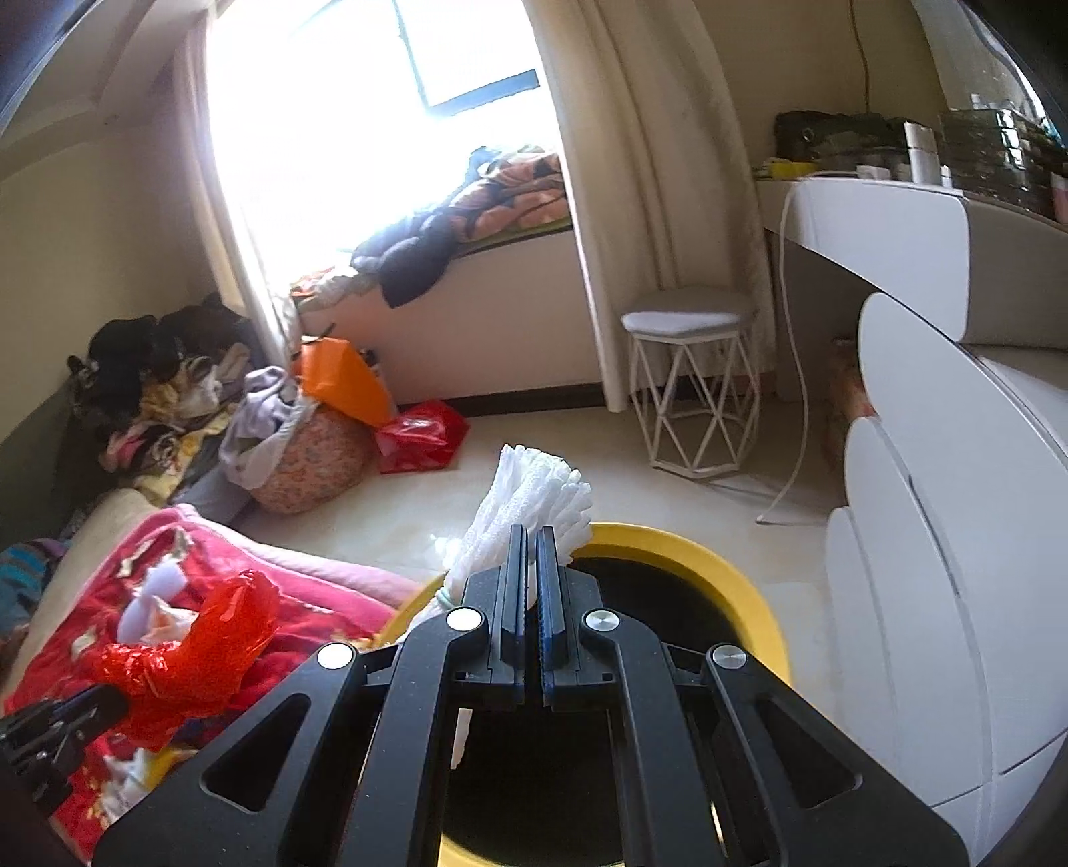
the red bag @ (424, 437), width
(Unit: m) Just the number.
0.36
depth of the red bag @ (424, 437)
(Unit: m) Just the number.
1.45
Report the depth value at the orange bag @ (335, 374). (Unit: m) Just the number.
1.38
